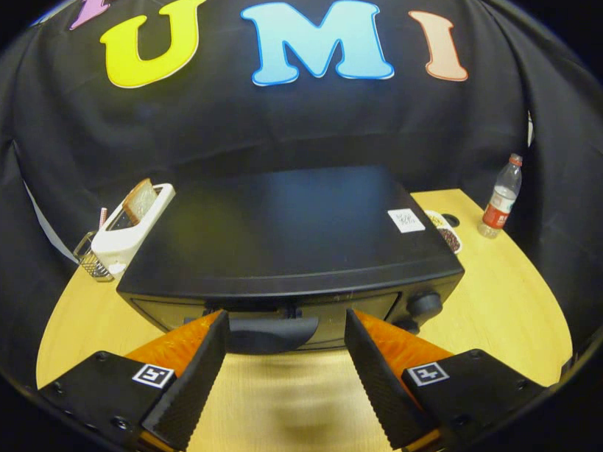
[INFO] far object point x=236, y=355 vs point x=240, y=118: Point x=240, y=118
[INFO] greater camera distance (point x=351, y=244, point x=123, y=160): Point x=123, y=160
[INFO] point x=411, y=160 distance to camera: 63.4 cm
